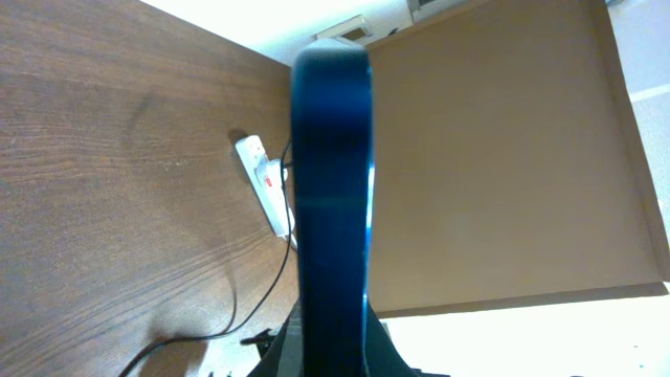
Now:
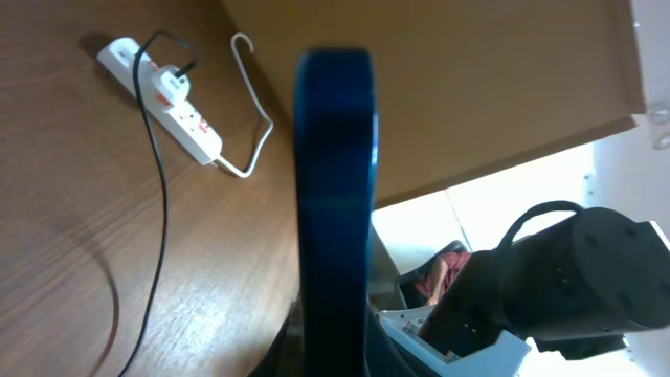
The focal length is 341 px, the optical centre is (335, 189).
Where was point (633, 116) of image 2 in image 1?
[665, 283]
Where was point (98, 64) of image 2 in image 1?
[235, 150]
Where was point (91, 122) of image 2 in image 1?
[221, 187]
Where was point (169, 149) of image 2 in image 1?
[259, 217]
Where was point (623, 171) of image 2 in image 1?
out of view
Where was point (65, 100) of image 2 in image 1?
[212, 169]
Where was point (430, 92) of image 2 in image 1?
[470, 220]
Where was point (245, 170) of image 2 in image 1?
hidden
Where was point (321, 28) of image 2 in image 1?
[388, 152]
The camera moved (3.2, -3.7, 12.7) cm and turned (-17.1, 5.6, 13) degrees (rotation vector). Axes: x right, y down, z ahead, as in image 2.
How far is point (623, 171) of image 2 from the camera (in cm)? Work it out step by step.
In image 1: out of view, so can't triangulate
Estimated depth ≈ 230.1 cm
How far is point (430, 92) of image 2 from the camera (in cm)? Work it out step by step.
In image 1: (470, 220)
Lens distortion: small
Corrected for the turn = (470, 220) rotated by (17.1, -5.6, -13) degrees = (428, 91)
Disparity in x = 428 - 430 = -2 px, too small to triangulate
Estimated depth ≈ 83.6 cm
